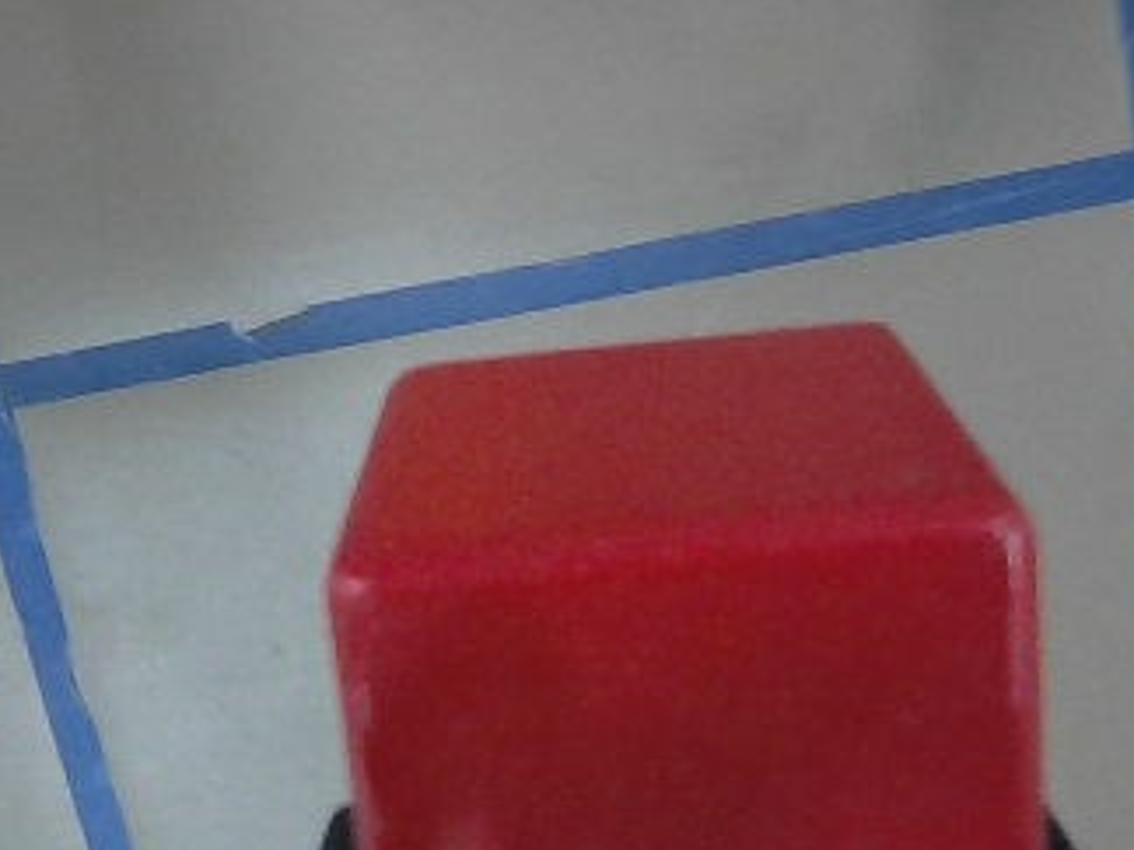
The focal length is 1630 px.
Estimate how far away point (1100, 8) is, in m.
0.316
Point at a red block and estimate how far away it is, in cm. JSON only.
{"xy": [680, 603], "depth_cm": 11.5}
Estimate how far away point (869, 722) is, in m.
0.117
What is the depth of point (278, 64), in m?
0.322
